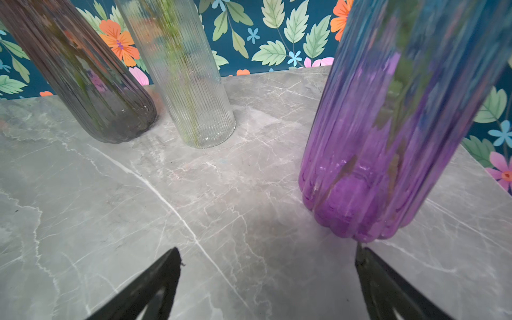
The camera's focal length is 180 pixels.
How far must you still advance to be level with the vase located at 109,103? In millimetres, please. 191 mm.
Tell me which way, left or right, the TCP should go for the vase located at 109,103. Left.
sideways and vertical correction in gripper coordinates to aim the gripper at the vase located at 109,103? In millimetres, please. 216 mm to the left; 35 mm up.
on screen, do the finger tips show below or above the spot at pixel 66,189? Below.
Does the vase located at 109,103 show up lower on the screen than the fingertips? No.
